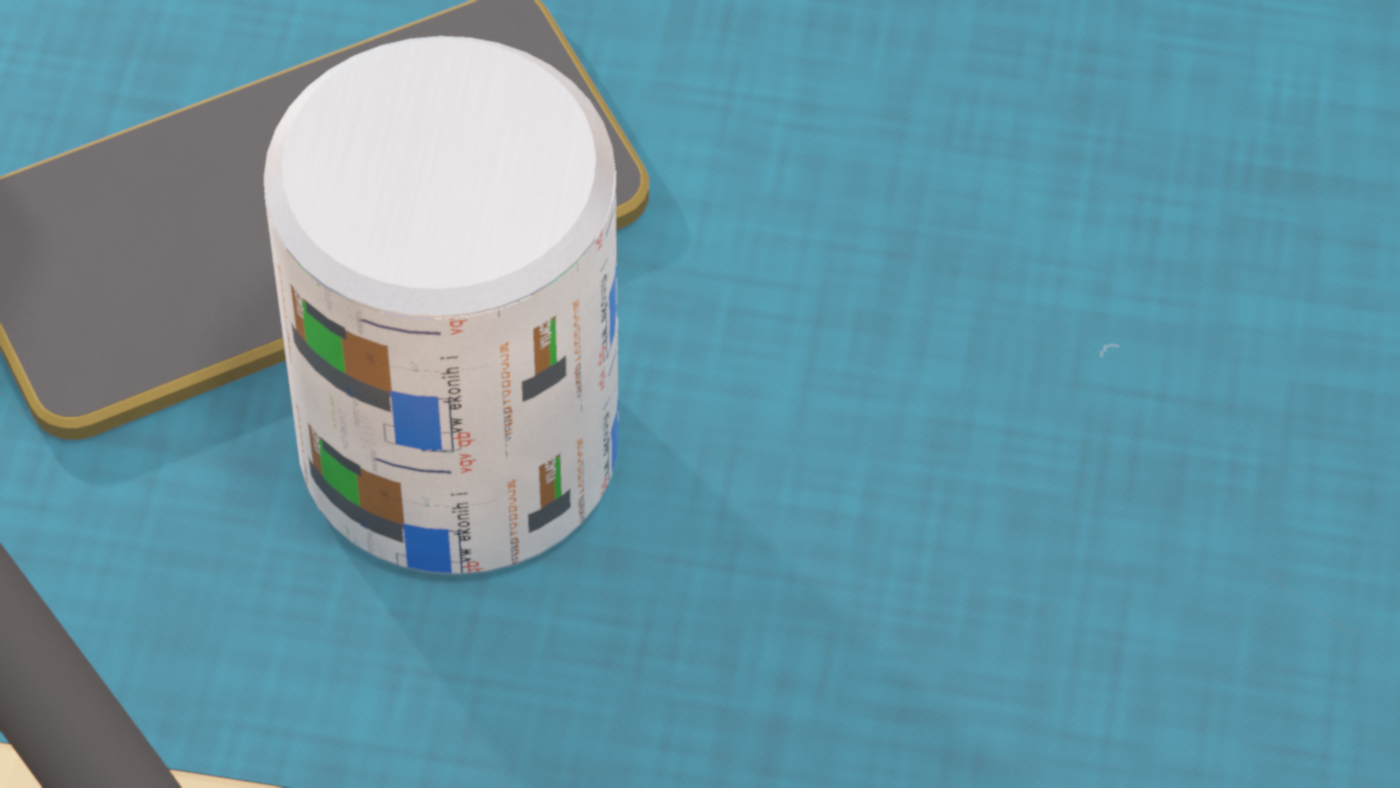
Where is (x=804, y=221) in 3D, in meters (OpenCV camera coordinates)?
(0.025, -0.042, 0.986)

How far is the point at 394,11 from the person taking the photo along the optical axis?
102.1 centimetres

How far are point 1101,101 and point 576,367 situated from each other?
192 millimetres

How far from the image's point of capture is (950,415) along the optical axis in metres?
0.954

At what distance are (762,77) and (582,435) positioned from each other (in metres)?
0.145

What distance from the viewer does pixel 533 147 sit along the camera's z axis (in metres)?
0.859

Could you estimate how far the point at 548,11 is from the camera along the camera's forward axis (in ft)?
3.324

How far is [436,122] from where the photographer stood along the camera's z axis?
862 millimetres

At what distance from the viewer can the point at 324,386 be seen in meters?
0.879

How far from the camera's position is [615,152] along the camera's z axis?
987mm

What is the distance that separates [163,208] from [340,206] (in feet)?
0.450

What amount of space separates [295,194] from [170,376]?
111mm

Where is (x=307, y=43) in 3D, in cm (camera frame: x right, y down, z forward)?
(-9.8, -8.7, 101.5)

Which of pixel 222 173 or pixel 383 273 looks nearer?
pixel 383 273

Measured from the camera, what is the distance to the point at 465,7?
1012 mm

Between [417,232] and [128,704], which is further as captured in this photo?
[128,704]

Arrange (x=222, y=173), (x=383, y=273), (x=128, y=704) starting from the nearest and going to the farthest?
(x=383, y=273) < (x=128, y=704) < (x=222, y=173)

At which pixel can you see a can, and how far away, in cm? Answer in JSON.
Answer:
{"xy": [448, 301], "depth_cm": 83.9}
